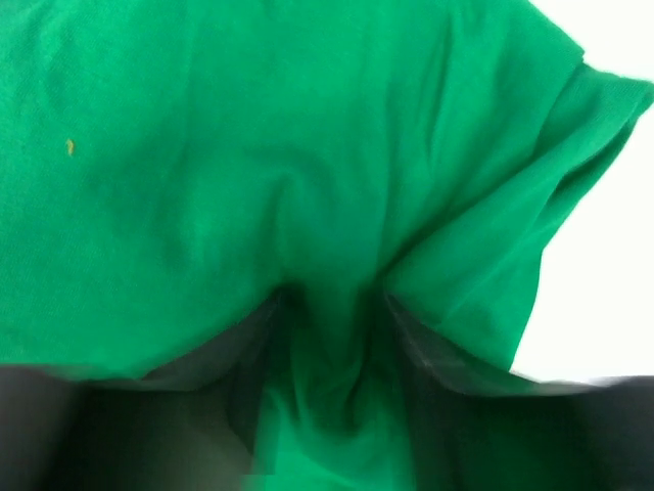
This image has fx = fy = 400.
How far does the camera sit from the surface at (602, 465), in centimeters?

2.9 centimeters.

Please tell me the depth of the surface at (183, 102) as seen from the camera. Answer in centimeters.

12.7 centimeters or so.

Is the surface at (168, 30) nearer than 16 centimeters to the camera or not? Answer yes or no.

Yes

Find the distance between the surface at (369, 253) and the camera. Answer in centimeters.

Depth: 13.8 centimeters.

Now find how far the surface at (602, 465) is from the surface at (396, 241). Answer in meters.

Close to 0.111 meters.

